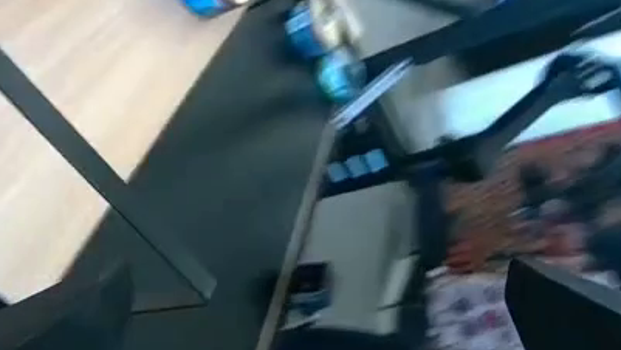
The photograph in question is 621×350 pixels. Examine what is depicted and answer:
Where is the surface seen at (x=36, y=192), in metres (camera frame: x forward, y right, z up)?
(0.290, -0.165, -0.011)

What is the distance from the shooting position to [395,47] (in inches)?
32.65

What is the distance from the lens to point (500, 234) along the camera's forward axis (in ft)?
9.682

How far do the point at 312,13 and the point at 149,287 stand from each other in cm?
47.4

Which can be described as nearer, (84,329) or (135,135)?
(84,329)

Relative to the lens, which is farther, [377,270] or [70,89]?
[377,270]

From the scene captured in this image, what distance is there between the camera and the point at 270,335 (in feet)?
1.711

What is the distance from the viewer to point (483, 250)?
9.581 feet

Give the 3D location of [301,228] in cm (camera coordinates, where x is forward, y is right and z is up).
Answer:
(62.2, -1.3, -6.6)

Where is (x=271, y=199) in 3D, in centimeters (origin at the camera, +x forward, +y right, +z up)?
(58.2, -4.6, -2.8)

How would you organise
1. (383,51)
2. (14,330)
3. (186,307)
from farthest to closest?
(383,51) > (186,307) > (14,330)

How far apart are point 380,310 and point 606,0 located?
8.061 ft

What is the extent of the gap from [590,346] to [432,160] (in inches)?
35.62

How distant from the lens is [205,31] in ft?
1.555

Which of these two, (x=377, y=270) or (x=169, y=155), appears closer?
(x=169, y=155)

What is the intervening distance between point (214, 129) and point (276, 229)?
0.451 ft

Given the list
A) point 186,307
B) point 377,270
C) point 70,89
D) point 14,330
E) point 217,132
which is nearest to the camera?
point 14,330

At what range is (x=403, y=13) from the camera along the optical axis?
797mm

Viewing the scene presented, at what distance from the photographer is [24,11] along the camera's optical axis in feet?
1.016

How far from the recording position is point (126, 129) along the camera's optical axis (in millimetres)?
361

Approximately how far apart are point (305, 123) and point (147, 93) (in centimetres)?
33.1

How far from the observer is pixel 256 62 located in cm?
62.0

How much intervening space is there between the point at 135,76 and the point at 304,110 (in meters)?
0.344
